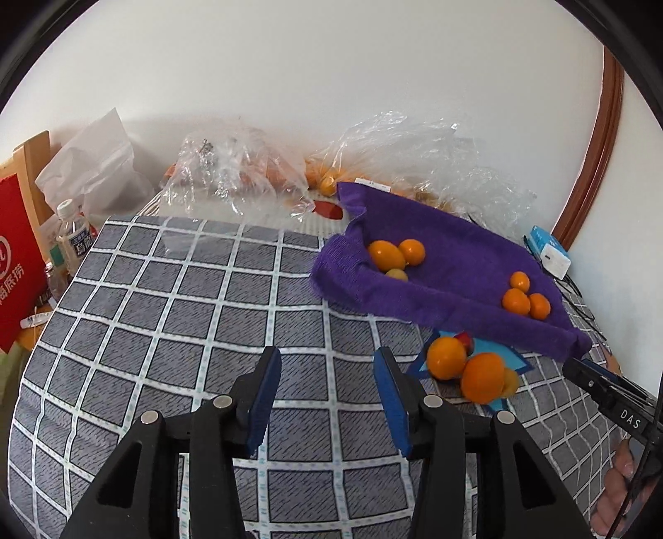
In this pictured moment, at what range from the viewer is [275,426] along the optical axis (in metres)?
0.132

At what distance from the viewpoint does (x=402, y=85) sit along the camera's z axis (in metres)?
0.336

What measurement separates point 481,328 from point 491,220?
13.17 inches

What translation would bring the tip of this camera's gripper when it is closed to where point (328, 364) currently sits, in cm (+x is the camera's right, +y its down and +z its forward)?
(0.1, 1.7, 3.8)

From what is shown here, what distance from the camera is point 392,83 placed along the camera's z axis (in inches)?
13.18

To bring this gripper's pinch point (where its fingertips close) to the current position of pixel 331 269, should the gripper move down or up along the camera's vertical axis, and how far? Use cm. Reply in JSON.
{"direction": "up", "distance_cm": 4.9}

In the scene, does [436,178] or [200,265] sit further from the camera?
[436,178]

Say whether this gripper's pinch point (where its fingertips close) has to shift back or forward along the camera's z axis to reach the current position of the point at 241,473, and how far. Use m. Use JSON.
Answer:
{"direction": "back", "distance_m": 0.024}

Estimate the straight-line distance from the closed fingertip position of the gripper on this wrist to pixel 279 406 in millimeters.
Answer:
49

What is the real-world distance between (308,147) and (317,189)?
3.78 inches

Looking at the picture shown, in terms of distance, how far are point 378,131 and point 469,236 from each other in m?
0.227

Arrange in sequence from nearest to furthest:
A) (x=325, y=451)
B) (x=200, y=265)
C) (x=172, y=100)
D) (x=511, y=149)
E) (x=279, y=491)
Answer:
1. (x=279, y=491)
2. (x=325, y=451)
3. (x=200, y=265)
4. (x=172, y=100)
5. (x=511, y=149)

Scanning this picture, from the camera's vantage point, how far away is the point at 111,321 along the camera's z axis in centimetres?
14.4

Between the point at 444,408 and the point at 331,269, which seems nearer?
the point at 444,408

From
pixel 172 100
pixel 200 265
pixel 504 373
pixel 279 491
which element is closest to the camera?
pixel 279 491

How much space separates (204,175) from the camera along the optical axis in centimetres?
25.3

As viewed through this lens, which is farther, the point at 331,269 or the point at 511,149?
the point at 511,149

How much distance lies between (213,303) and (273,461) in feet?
0.411

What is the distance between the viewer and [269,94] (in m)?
0.344

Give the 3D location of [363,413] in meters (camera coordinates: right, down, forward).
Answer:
(0.023, 0.081, 0.150)

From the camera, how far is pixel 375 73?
0.323m

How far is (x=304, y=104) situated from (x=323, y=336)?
15.74 inches

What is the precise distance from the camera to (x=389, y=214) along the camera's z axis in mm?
340

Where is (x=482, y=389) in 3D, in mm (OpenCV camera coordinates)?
(115, 75, 152)

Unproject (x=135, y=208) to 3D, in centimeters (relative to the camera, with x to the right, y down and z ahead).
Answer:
(-35.3, -14.6, 35.5)

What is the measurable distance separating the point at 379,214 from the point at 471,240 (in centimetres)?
16.6

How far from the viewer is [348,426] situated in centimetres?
14.1
